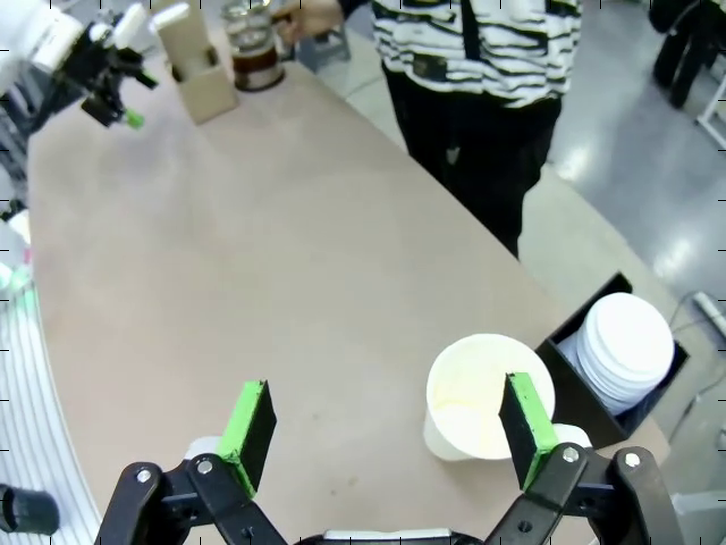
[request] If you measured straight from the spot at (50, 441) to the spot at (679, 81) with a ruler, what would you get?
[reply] 335.9cm
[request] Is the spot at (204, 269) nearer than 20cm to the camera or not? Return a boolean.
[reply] false
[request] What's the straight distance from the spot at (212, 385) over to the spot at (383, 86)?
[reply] 219.5cm
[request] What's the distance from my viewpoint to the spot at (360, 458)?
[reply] 39.2cm
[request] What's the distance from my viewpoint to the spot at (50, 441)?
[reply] 52.4cm
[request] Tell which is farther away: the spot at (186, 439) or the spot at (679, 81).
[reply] the spot at (679, 81)
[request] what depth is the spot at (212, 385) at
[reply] 43.3cm
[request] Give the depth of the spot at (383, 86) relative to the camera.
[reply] 221.5cm
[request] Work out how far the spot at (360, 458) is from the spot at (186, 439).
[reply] 19.2cm
